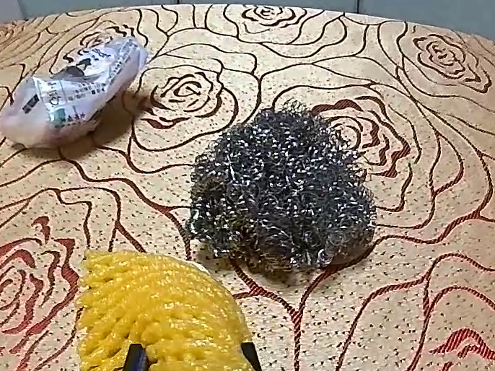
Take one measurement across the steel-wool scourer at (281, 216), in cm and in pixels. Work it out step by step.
Physical span ~ 5.7 cm
Edge pixels: (257, 113), (295, 276)
Apparent span = sqrt((295 - 257)**2 + (276 - 113)**2) = 167 px
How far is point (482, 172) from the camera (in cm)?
18.0
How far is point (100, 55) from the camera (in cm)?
22.3
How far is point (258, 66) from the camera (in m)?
0.263
